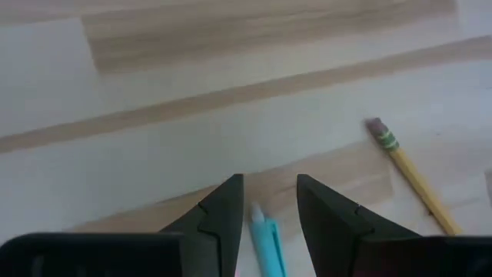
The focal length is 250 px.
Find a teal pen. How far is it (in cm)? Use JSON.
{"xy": [264, 238], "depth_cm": 12.2}
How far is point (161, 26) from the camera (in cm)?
11.4
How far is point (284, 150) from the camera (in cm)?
13.0
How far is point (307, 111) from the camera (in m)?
0.13
